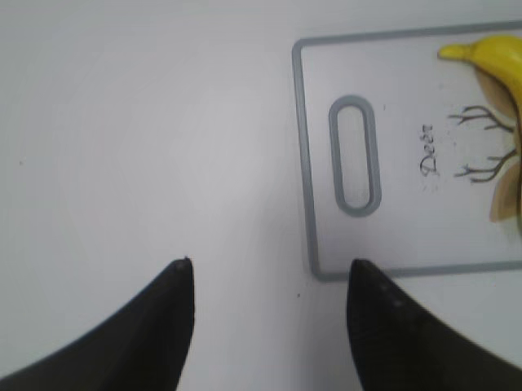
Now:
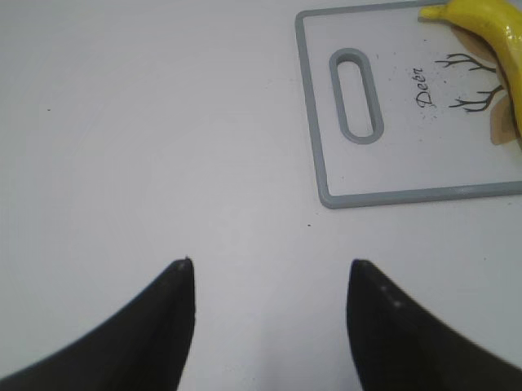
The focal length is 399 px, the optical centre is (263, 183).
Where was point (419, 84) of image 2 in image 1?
[426, 146]
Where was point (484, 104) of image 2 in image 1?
[492, 173]
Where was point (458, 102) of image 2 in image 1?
[464, 170]
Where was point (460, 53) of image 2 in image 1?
[478, 105]
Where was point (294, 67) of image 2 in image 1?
[290, 113]
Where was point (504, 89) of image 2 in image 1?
[517, 154]
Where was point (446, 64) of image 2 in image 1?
[460, 121]
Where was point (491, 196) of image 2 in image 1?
[476, 273]
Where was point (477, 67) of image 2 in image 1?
[494, 125]
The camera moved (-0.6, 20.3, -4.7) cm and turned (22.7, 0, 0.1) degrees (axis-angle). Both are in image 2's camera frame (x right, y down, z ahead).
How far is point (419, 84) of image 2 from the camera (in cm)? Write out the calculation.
Same point in image 1: (426, 146)
Lens distortion: small
Corrected for the turn = (426, 146) rotated by (-22.7, 0, -0.1) degrees = (433, 308)
Disparity in y = 308 - 84 = 224 px
Pixels from centre = 308 - 183 = 125 px
Depth = (focal length * move down - pixels from centre * move ahead) / disparity = (399 * 20.3 - 125 * (-4.7)) / 224 = (8099.7 - (-587.5)) / 224 = 8687.2 / 224 = 38.8 cm
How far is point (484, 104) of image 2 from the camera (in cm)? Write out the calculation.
Same point in image 1: (492, 173)
Lens distortion: small
Corrected for the turn = (492, 173) rotated by (-22.7, 0, -0.1) degrees = (509, 338)
Disparity in y = 338 - 104 = 234 px
Pixels from centre = 338 - 183 = 155 px
Depth = (focal length * move down - pixels from centre * move ahead) / disparity = (399 * 20.3 - 155 * (-4.7)) / 234 = (8099.7 - (-728.5)) / 234 = 8828.2 / 234 = 37.7 cm
